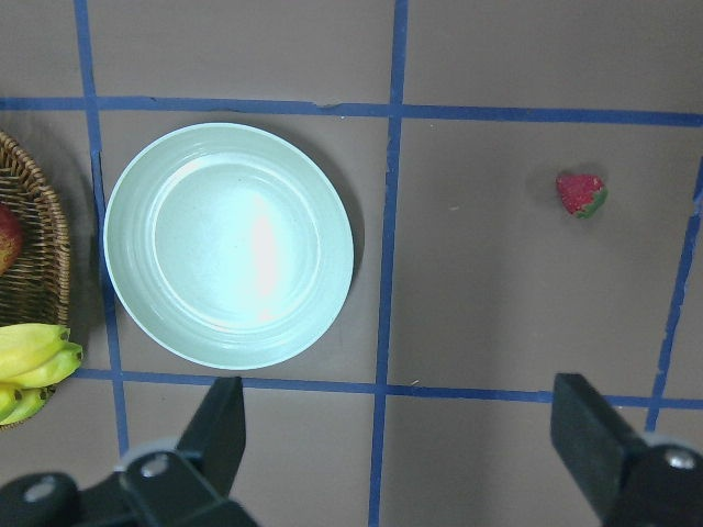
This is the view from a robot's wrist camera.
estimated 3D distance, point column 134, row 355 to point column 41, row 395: 75 mm.
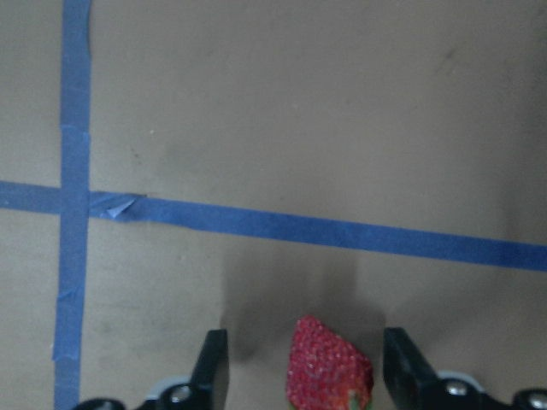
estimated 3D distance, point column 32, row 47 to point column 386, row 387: 173 mm.
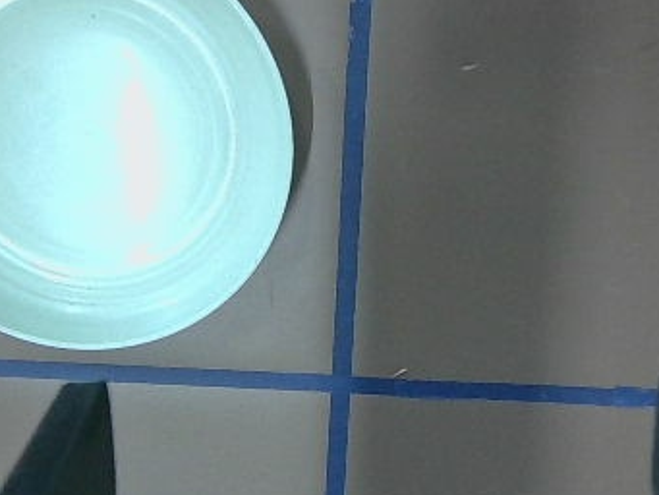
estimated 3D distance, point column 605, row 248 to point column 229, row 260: 178 mm.
